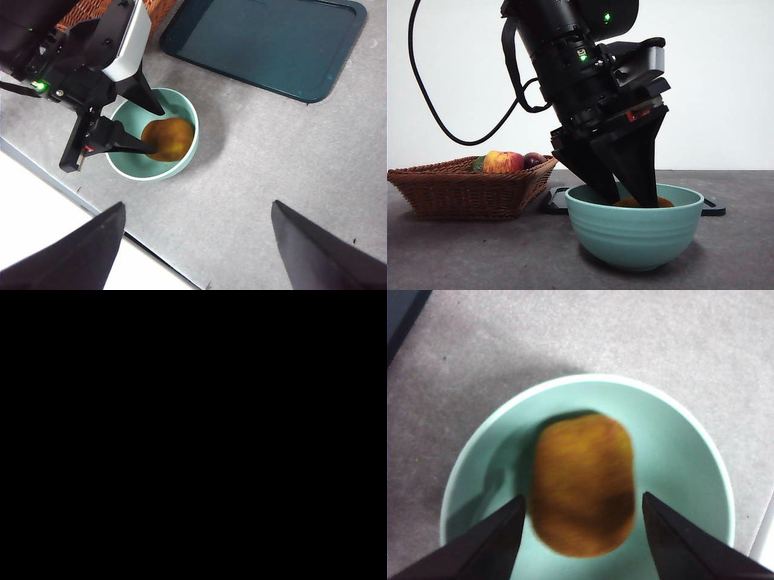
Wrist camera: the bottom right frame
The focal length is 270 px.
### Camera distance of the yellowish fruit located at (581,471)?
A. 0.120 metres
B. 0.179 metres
A

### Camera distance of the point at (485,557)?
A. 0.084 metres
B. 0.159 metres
A

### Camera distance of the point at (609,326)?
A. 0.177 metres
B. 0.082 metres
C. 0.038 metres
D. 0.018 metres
A

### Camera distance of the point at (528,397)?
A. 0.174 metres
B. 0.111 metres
B

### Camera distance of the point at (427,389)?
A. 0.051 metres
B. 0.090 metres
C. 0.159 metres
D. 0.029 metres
C

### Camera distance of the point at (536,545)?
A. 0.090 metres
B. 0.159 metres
B

